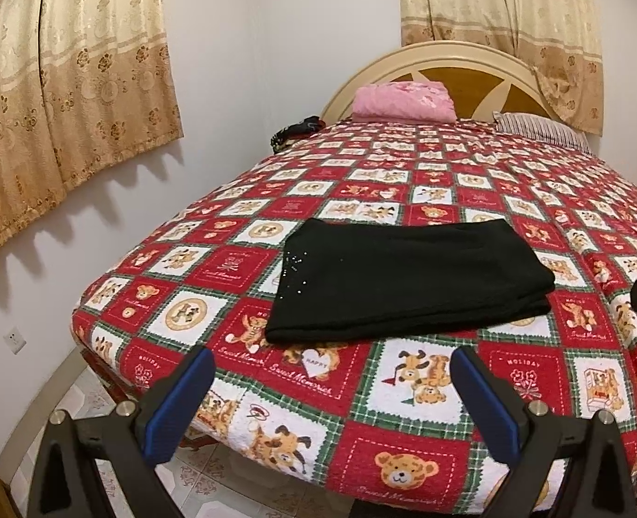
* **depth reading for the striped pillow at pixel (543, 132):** 1.09m
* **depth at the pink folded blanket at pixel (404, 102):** 1.29m
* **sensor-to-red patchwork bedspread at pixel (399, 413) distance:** 0.18m
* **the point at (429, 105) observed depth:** 1.26m
